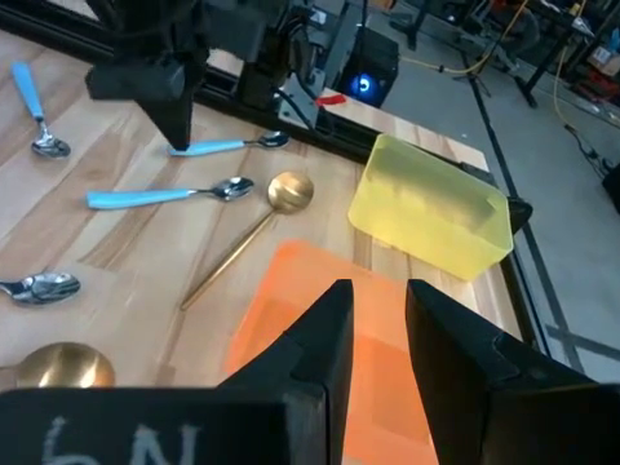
Input: Tell me the distance between the camera and the surface at (x=216, y=313). I need it in cm. Reply in plain English.
Output: Depth: 35.3 cm.
Input: 700 cm — is the surface at (x=514, y=129) closer than that to the camera?
Output: yes
Input: Which is nearer to the camera, would you say: the surface at (x=22, y=48) or the surface at (x=115, y=85)? Reply in plain English.
Output: It looks like the surface at (x=115, y=85) is nearer.
Input: By what amount is the surface at (x=17, y=322) deeper than the surface at (x=540, y=372), in cm? Reply in plain English.
Output: That's about 24.2 cm.
